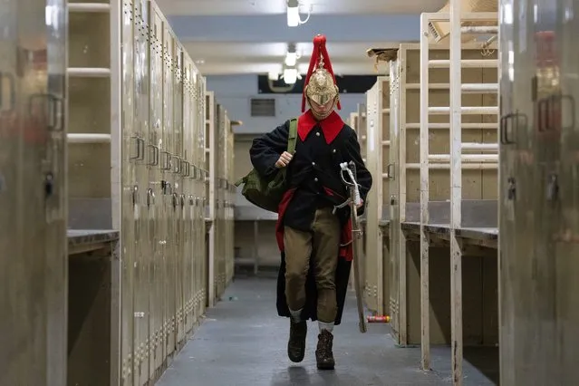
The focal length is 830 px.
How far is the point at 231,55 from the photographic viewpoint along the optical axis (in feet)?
38.5

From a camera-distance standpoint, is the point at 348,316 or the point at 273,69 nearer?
the point at 348,316

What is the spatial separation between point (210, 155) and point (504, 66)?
20.2 feet

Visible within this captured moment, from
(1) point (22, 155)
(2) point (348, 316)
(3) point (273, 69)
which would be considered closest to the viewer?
(1) point (22, 155)

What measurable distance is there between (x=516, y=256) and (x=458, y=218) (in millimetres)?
1559

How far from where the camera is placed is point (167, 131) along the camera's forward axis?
5.07m

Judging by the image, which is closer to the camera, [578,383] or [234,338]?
[578,383]

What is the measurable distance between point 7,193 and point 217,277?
7.14 meters

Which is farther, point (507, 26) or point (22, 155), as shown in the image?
point (507, 26)

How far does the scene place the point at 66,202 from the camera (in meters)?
2.48

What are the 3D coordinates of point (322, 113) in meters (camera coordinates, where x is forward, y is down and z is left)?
(5.15, -0.49, -0.20)

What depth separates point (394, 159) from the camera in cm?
607

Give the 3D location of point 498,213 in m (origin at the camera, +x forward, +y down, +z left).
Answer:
(2.79, 0.07, -0.70)

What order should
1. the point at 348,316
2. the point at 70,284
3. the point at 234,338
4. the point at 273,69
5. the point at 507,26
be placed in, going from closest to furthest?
the point at 507,26 < the point at 70,284 < the point at 234,338 < the point at 348,316 < the point at 273,69

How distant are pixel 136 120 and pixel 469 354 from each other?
2.90m

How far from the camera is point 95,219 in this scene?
3697 mm

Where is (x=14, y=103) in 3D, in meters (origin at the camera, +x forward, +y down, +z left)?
(2.03, -0.22, 0.67)

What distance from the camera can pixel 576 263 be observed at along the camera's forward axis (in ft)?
7.04

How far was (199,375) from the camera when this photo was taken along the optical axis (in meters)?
4.99

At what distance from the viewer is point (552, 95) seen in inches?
89.3

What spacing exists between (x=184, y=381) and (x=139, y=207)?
4.04 ft

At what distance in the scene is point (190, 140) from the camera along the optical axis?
6.43 meters

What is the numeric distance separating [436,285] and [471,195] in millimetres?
717
